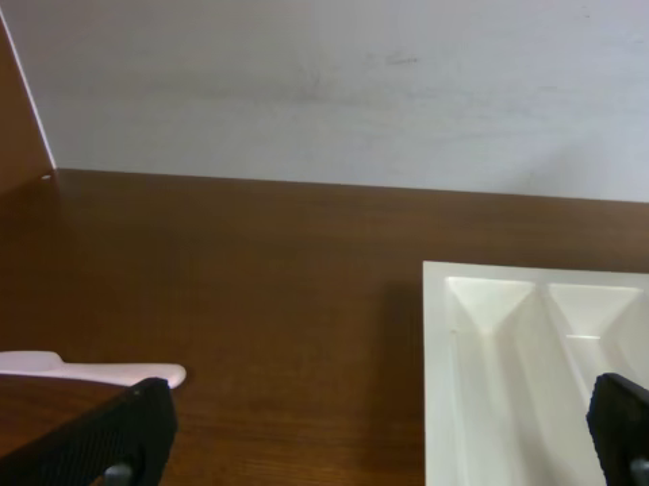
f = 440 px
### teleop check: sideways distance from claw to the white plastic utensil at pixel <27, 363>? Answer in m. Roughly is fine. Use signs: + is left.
+0.26

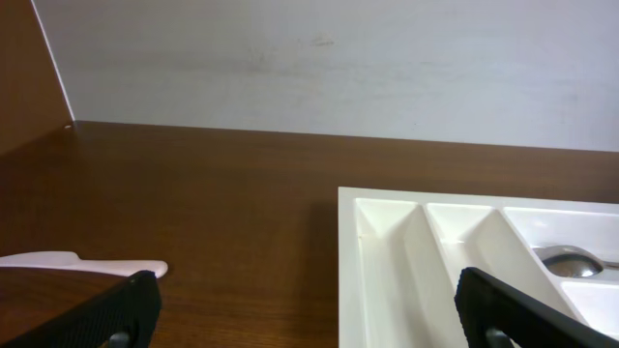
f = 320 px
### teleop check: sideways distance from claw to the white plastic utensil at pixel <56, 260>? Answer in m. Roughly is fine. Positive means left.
+0.26

